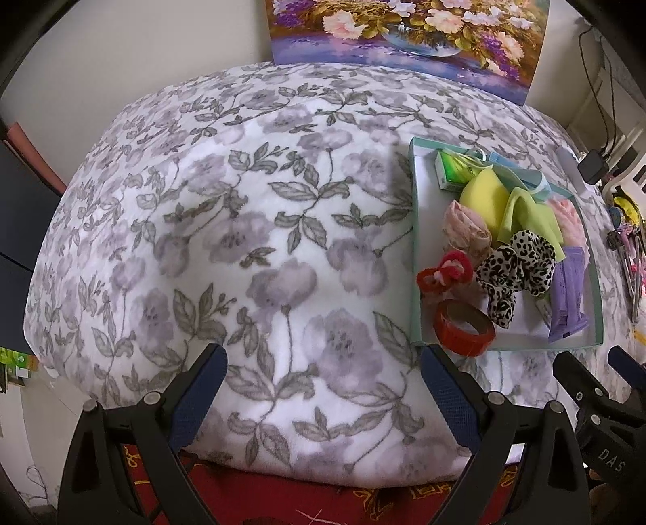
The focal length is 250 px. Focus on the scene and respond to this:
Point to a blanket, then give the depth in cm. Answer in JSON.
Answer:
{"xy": [242, 242], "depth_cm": 24.3}

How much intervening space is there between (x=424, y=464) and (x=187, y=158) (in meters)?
0.456

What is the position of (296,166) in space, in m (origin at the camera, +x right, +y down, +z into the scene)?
(-0.031, -0.131, 0.273)

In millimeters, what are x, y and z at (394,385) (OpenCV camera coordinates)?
(61, 91, 189)

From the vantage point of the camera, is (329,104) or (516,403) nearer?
(516,403)

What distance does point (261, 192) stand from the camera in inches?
10.35

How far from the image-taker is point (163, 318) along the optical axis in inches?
8.65

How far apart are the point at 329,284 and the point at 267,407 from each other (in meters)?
0.123

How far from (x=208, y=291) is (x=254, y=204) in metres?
0.107

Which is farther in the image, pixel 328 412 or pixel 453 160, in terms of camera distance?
pixel 453 160

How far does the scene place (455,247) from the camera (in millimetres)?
191

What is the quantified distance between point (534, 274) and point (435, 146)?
7.49 inches

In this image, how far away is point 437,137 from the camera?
0.935 feet

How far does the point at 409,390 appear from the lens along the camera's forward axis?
0.187 meters

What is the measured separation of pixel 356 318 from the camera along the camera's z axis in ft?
0.696

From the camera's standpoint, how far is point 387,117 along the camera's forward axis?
299 millimetres

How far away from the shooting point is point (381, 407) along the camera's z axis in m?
0.184

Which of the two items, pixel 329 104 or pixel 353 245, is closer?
pixel 353 245
